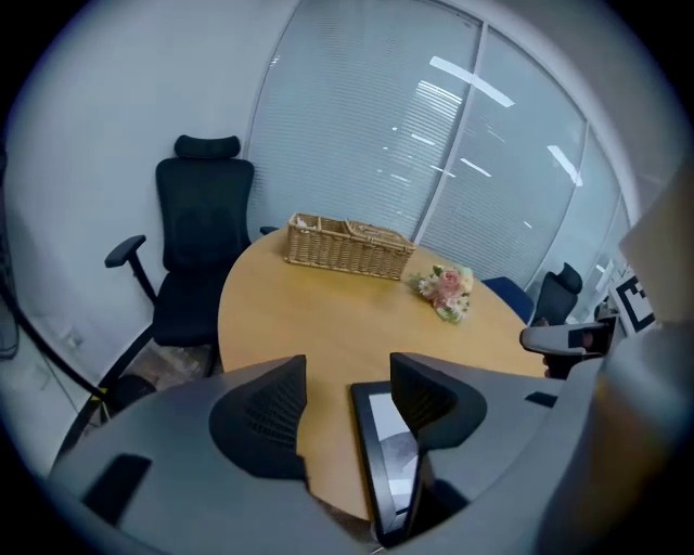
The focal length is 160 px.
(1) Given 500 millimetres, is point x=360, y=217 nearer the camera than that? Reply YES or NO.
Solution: NO
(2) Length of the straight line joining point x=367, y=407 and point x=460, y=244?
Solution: ~1012 millimetres
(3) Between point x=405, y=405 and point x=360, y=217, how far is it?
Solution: Close to 871 millimetres.
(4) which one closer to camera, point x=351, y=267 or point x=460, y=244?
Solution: Point x=351, y=267 is in front.
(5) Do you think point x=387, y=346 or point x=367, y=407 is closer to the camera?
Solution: Point x=367, y=407 is the nearer one.
